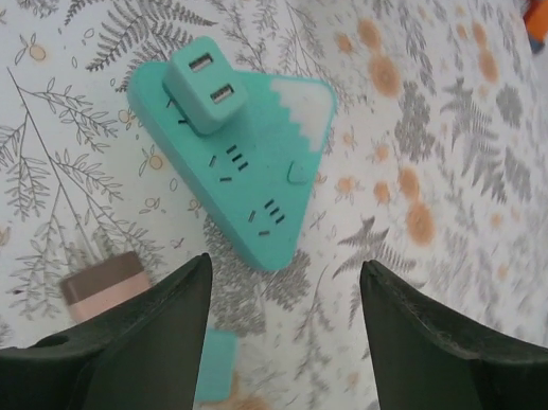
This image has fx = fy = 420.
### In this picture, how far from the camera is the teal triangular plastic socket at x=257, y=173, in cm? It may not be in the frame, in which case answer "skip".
26.7 cm

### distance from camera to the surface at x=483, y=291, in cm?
43.3 cm

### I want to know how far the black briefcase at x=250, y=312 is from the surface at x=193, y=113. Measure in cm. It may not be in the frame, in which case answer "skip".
skip

